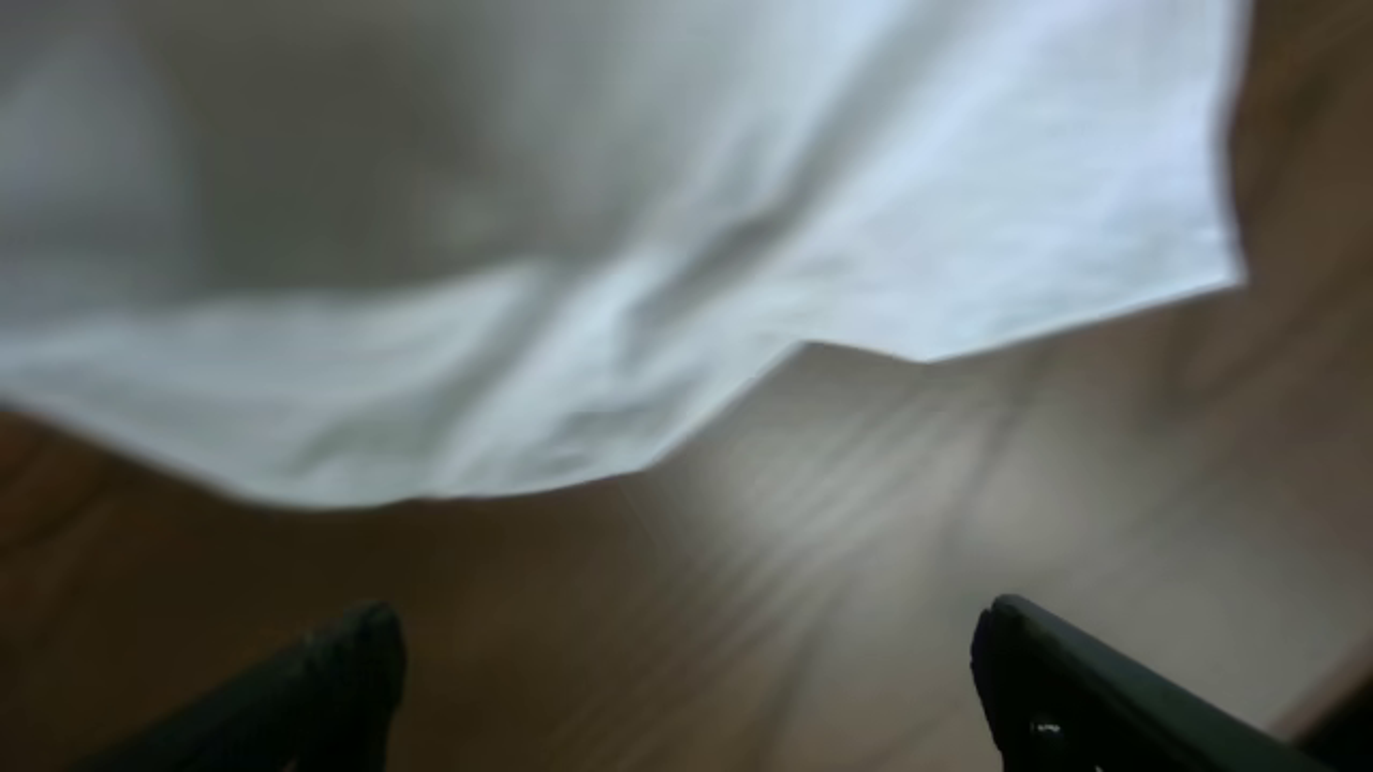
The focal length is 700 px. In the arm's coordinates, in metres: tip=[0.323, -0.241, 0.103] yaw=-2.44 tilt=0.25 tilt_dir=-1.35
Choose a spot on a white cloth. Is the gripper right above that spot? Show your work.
White cloth: at (425, 239)
Where the gripper would land: (644, 413)
Gap right in the picture: about -0.057 m
Gap up in the picture: about 0.049 m
Picture right, in the arm's axes = (cos(yaw), sin(yaw)) = (cos(-2.44), sin(-2.44)) = (-0.764, -0.645)
Picture up, in the arm's axes = (-sin(yaw), cos(yaw)) = (0.645, -0.764)
Move = gap right * picture right + gap up * picture up = -0.057 * (-0.764, -0.645) + 0.049 * (0.645, -0.764) = (0.075, -0.001) m
New position = tip + move = (0.323, -0.241) + (0.075, -0.001) = (0.398, -0.242) m
Length of the move = sqrt(0.075^2 + (-0.001)^2) = 0.075 m
Lined up (within 0.02 m)? 0.075 >= 0.02, so no
